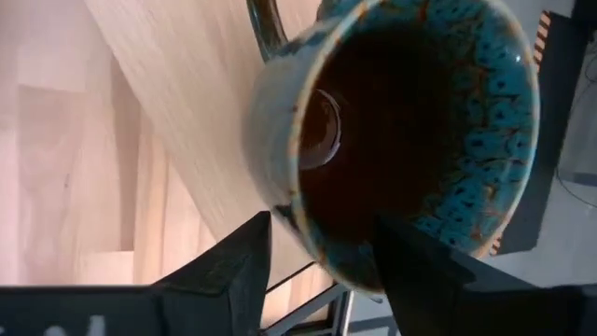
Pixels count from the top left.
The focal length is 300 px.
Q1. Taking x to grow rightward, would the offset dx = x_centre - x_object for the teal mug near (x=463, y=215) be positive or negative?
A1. Negative

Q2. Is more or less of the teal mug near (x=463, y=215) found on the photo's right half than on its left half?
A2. More

